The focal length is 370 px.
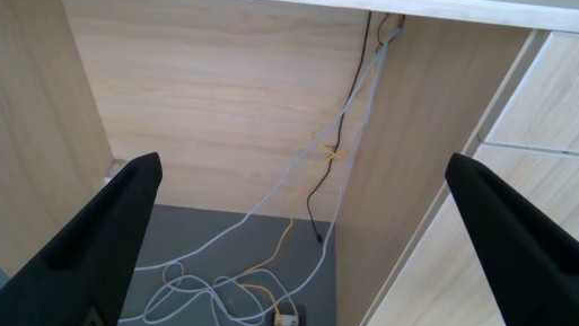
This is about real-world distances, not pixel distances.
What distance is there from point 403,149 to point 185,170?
715 mm

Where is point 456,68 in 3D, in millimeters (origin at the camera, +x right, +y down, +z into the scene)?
(217, -123, 504)

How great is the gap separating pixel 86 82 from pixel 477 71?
0.892m

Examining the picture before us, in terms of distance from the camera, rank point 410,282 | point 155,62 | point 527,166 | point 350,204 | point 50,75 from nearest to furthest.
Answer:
point 527,166 → point 410,282 → point 50,75 → point 155,62 → point 350,204

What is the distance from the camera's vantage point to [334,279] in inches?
44.82

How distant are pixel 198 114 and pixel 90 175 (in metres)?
0.337

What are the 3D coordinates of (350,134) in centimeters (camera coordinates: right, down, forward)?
(16.2, -7.2, 101.5)

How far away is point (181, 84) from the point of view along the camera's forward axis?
0.952 meters

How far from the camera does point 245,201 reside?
1.239m

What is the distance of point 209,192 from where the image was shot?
121.9 centimetres

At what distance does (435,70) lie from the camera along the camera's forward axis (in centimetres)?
57.3

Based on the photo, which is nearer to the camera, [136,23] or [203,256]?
[136,23]

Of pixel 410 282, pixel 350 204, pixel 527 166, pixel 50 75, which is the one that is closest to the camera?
pixel 527 166

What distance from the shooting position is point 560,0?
32.3cm

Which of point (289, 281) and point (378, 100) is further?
point (289, 281)

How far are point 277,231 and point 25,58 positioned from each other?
0.811 meters

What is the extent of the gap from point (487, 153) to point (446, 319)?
44.0 centimetres

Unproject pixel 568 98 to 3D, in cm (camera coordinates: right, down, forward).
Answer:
(26.4, -6.1, 36.8)

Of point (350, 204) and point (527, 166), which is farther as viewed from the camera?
point (350, 204)

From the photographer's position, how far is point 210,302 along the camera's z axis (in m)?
1.063

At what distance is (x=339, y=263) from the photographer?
110.7cm

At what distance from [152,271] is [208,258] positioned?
0.545ft

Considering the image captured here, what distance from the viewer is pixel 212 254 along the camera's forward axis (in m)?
1.162
